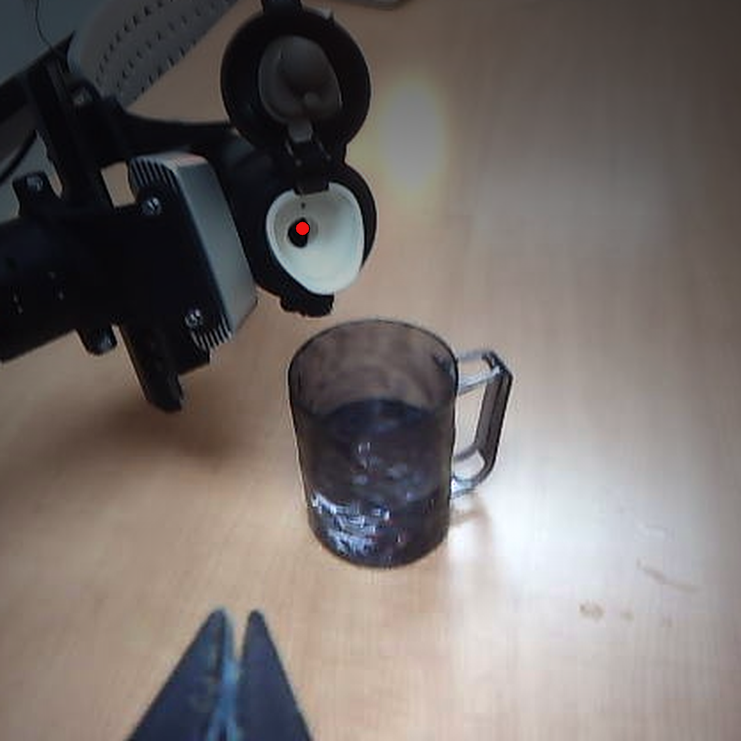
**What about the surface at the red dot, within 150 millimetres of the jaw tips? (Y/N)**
N

